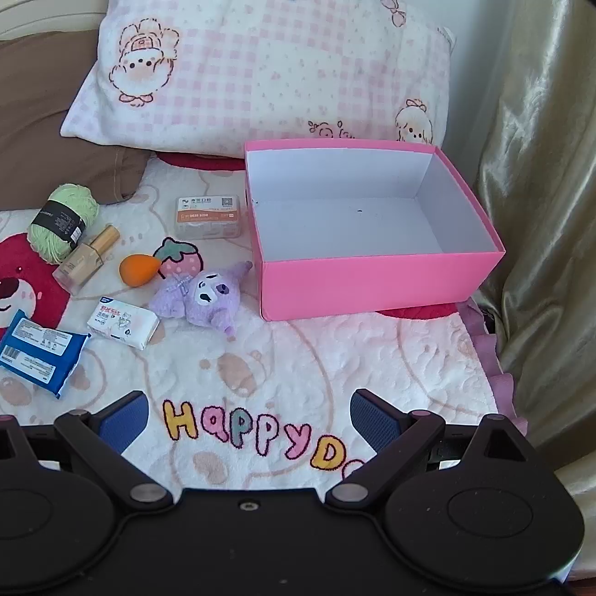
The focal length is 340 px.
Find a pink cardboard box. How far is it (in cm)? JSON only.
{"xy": [357, 226], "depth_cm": 45.9}
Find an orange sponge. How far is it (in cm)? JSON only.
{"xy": [138, 270], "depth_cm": 40.0}
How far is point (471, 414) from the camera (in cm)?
32.1
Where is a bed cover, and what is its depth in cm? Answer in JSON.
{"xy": [294, 375], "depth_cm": 35.4}
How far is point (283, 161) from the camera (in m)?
0.419
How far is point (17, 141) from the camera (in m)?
0.423
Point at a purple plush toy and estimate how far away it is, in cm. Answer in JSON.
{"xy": [207, 299], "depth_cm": 36.2}
